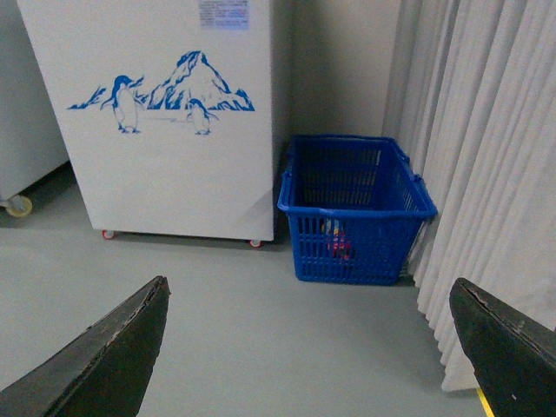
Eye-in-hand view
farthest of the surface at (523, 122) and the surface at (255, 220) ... the surface at (255, 220)
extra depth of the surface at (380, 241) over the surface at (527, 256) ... 35.6 centimetres
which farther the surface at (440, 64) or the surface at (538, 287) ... the surface at (440, 64)
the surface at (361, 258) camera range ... 83.9 centimetres
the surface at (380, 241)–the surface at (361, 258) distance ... 6.5 centimetres
